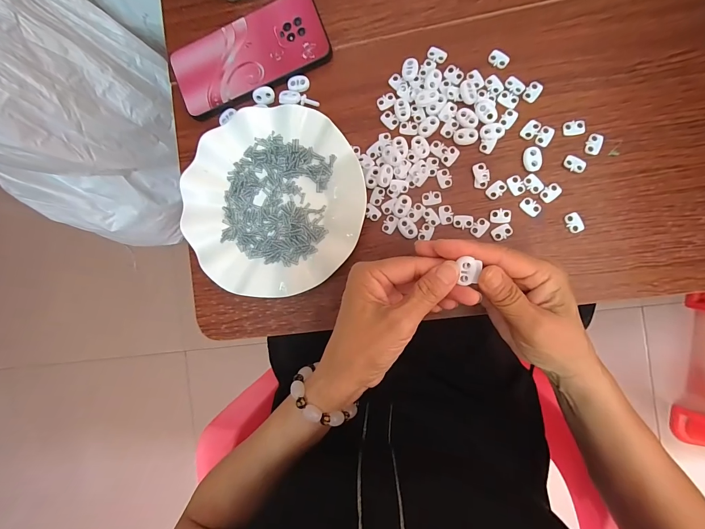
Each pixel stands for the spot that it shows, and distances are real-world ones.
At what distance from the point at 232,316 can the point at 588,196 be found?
375 millimetres

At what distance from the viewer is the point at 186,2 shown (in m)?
0.37

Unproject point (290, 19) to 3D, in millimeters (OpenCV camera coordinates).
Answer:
(-64, -251, 327)

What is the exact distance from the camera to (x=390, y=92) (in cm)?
32.3

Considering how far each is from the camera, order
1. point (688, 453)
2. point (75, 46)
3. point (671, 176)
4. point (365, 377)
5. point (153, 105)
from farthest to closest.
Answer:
point (688, 453), point (153, 105), point (75, 46), point (671, 176), point (365, 377)

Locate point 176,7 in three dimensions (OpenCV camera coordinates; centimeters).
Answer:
(-20.0, -29.3, 36.4)

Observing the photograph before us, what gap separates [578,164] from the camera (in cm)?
29.8

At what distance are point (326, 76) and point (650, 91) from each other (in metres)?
0.31

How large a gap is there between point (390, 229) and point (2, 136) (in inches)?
21.13

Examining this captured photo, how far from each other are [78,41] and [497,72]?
1.971ft

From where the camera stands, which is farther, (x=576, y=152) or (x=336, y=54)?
(x=336, y=54)

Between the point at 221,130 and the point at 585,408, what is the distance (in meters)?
0.41

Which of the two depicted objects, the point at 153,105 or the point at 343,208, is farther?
the point at 153,105

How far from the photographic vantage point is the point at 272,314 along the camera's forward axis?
1.116 ft

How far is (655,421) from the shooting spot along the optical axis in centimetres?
75.2

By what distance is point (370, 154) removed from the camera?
12.79 inches

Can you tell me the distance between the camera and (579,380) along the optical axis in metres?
0.24

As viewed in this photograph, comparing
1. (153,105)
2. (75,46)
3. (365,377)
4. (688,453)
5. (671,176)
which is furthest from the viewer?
(688,453)

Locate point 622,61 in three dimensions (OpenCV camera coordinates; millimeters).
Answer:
(253, -190, 299)

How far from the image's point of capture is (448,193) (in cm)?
31.6

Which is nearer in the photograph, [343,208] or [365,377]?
[365,377]

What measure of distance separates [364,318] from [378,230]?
0.12 metres

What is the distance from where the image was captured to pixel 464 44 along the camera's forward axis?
315 mm
